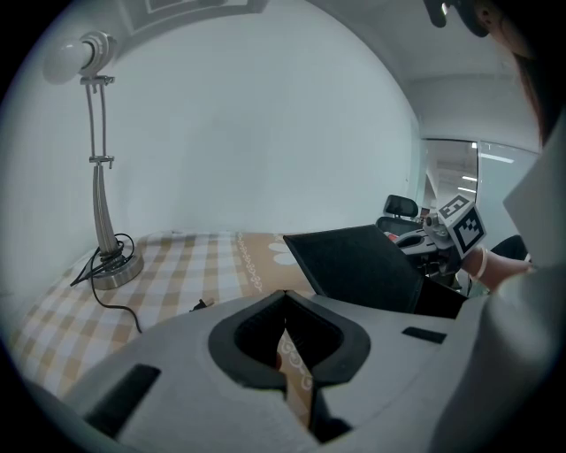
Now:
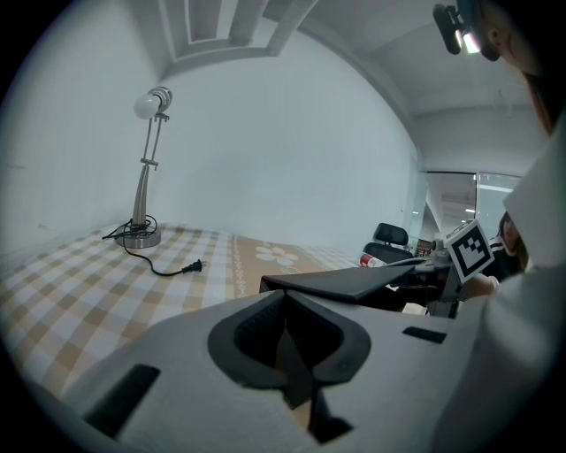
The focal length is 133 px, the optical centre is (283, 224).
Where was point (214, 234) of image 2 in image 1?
[212, 236]
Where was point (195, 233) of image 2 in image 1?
[187, 241]
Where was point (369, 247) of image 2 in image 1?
[380, 221]
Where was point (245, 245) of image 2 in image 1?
[253, 244]
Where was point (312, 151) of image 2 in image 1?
[318, 117]
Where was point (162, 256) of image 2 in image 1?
[148, 294]
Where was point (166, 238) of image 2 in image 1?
[150, 259]
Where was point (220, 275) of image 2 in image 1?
hidden
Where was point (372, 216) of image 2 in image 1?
[382, 188]
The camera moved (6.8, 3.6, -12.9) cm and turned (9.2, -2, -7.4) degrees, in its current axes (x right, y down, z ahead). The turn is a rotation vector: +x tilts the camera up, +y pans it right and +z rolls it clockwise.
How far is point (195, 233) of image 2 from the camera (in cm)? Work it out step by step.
Same point in image 1: (187, 241)
Lens distortion: too large to triangulate
Depth ~ 49.1 cm
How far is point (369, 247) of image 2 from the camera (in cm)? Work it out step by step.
Same point in image 1: (380, 221)
Lens distortion: too large to triangulate
Depth ~ 105.9 cm
